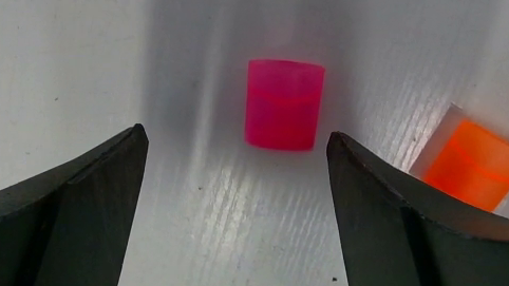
Input: In 3D, how far are the fingertips from the pink pen cap at column 283, row 88?
Output: approximately 25 millimetres
Input: Relative to where the hand is now, is the orange cap at column 478, row 167 left or right?
Output: right
Input: What is the depth value of the orange cap at column 478, row 167?
Output: approximately 142 millimetres
